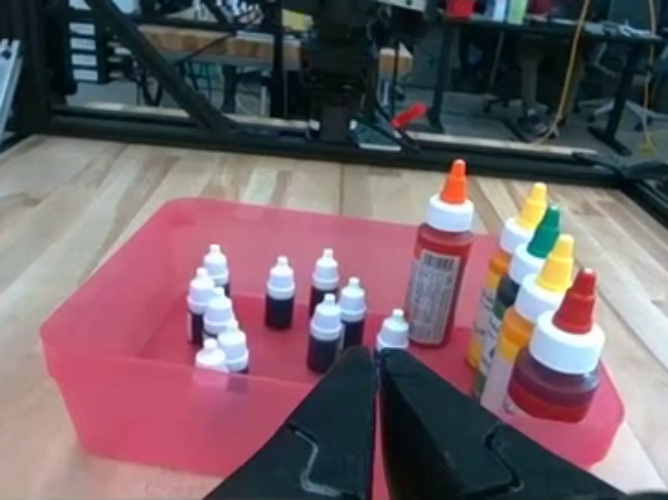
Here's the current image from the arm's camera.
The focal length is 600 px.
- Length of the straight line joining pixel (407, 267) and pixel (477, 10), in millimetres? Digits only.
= 3324
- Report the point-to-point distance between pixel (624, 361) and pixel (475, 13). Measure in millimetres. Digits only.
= 3266
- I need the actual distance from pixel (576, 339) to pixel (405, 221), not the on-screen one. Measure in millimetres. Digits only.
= 364
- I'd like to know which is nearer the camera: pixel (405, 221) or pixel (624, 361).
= pixel (624, 361)
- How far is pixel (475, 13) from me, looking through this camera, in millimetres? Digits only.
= 3321
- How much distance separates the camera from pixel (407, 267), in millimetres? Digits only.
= 401
